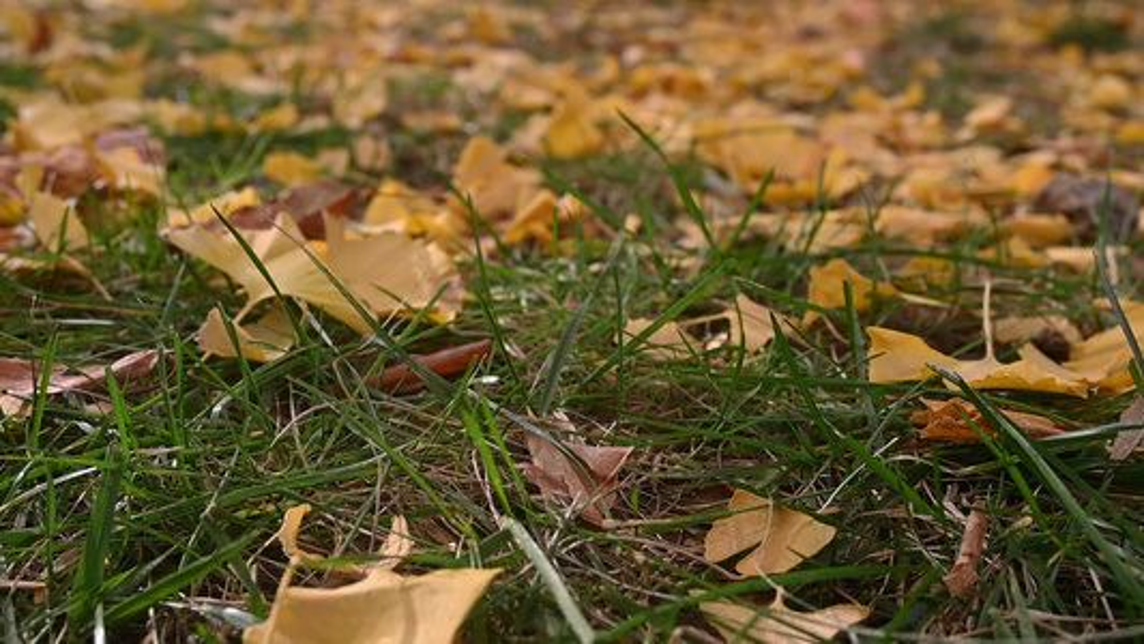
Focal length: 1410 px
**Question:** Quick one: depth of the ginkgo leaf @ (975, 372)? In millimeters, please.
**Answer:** Estimated at 437 millimeters.

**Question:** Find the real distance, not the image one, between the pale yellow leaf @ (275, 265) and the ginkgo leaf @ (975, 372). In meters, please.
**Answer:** Around 0.232 meters, point to point.

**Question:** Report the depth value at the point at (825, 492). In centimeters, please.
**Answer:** The depth is 40.0 centimeters.

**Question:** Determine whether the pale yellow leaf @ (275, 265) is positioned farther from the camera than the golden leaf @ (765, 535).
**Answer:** yes

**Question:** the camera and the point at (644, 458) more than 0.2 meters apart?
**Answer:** yes

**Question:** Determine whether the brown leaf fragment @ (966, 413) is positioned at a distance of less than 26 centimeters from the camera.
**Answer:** no

